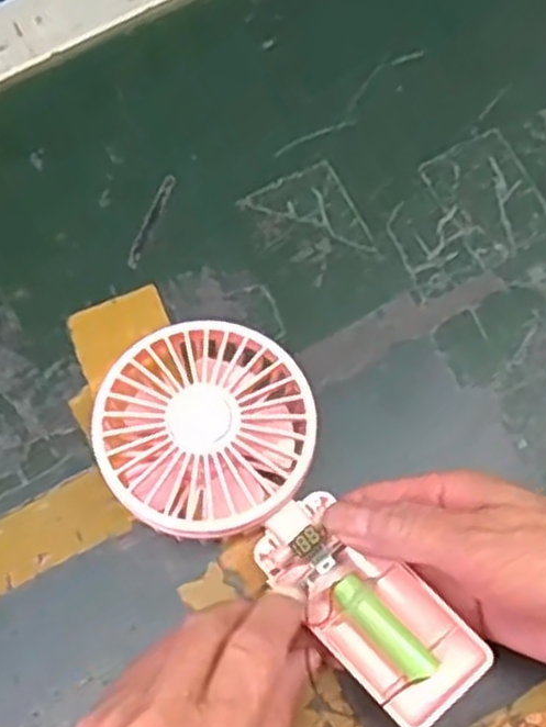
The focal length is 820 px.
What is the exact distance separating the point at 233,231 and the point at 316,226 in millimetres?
40

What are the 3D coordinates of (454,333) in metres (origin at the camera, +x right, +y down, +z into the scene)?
(0.082, -0.012, 0.387)

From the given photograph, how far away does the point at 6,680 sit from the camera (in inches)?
12.85

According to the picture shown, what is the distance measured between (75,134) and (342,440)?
0.200 m

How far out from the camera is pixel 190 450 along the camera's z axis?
0.319 metres

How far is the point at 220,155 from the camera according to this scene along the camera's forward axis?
41.7 centimetres

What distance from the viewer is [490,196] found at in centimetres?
41.2

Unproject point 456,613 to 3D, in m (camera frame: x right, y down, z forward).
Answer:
(0.072, 0.098, 0.318)

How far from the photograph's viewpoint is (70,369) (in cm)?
37.6

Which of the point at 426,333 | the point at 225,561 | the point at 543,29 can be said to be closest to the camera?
the point at 225,561

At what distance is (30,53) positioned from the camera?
16.71 inches

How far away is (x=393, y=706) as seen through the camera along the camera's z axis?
303 millimetres

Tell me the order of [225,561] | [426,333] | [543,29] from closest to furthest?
1. [225,561]
2. [426,333]
3. [543,29]

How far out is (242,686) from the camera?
25.3 centimetres

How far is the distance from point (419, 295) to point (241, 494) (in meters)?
0.139

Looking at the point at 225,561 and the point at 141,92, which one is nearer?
the point at 225,561

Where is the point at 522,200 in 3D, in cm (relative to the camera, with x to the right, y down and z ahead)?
(11.7, -7.5, 41.3)

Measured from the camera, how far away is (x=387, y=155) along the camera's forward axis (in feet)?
1.378

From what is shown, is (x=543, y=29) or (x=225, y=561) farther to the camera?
(x=543, y=29)

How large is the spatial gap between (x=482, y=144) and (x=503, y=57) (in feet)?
0.176

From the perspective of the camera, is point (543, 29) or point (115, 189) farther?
point (543, 29)

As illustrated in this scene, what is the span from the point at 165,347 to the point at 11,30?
202mm

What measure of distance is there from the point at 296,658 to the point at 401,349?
0.501ft
